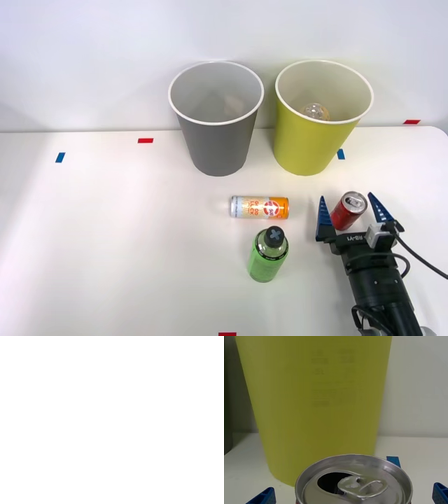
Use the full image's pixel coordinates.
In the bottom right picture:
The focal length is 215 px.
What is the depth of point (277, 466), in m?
0.27
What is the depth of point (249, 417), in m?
0.42
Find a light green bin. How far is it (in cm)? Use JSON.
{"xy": [317, 363], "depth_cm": 20.6}
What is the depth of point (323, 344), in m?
0.20
